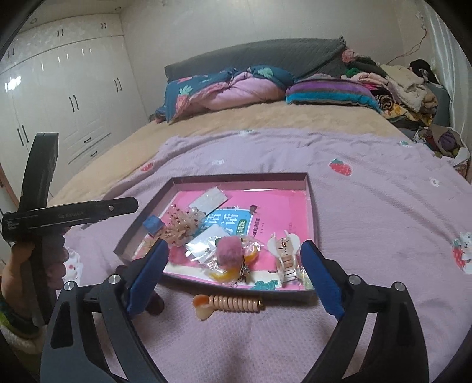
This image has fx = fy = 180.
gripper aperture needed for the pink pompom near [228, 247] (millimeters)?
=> 32 millimeters
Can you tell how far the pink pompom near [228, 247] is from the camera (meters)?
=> 0.204 meters
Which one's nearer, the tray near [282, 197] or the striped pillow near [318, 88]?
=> The tray
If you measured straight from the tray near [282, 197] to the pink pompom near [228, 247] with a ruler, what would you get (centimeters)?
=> 16.8 centimeters
